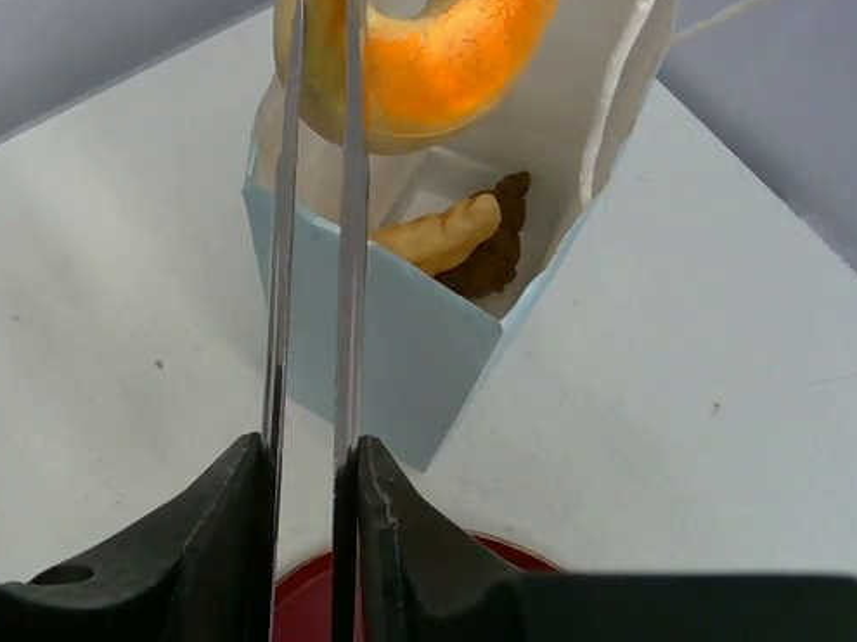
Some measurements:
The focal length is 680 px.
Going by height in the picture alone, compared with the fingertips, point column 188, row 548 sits lower.
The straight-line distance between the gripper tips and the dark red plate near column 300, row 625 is 326 mm.
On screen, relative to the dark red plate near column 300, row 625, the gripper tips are higher.
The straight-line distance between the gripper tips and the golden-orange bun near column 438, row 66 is 105 mm.
